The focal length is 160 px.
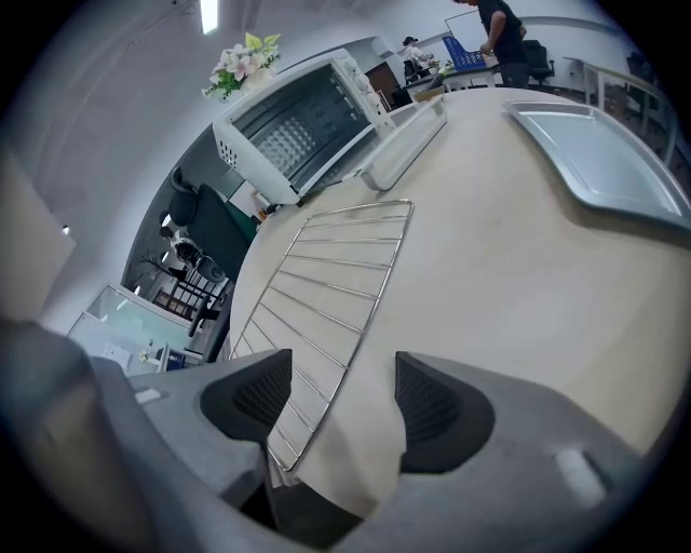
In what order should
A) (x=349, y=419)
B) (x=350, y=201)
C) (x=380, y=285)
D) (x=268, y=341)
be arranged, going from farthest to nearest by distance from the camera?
(x=350, y=201) → (x=268, y=341) → (x=380, y=285) → (x=349, y=419)

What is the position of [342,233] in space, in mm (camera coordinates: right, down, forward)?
(-1, -53, 224)

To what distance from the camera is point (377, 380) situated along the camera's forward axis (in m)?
0.104

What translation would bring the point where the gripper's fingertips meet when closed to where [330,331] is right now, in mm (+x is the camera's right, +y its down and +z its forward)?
(-5, 4, 45)

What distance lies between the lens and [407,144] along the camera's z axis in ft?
0.679

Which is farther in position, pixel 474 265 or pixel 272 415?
pixel 474 265

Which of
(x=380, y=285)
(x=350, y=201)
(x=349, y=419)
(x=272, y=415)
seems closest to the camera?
(x=272, y=415)

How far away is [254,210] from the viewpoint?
8.685 ft

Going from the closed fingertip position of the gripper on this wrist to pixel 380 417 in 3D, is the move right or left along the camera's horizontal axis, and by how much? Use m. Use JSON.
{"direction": "right", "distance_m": 0.032}

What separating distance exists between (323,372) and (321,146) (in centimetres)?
70.9

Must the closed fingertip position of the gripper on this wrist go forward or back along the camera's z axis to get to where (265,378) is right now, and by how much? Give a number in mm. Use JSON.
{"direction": "back", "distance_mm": 44}

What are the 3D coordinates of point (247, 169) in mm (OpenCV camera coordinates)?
(-234, -253, 328)

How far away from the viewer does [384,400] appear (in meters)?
0.093

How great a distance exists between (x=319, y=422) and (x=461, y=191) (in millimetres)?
257

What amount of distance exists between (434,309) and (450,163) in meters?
0.196

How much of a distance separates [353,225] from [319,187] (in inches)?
7.95

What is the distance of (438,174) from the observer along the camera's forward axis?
6.76 inches

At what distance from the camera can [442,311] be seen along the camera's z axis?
104 millimetres

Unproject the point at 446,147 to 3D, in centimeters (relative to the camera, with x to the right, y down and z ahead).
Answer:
(15.9, -19.2, 18.9)

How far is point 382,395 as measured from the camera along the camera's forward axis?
96 millimetres

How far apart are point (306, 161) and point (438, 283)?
609mm

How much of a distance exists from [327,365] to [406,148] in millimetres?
306

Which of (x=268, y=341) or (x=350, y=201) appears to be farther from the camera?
(x=350, y=201)

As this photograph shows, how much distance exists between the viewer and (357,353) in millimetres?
124

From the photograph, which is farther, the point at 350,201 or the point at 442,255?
the point at 350,201

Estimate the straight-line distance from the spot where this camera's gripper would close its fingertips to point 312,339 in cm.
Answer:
6.0

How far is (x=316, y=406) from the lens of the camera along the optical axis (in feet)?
0.377
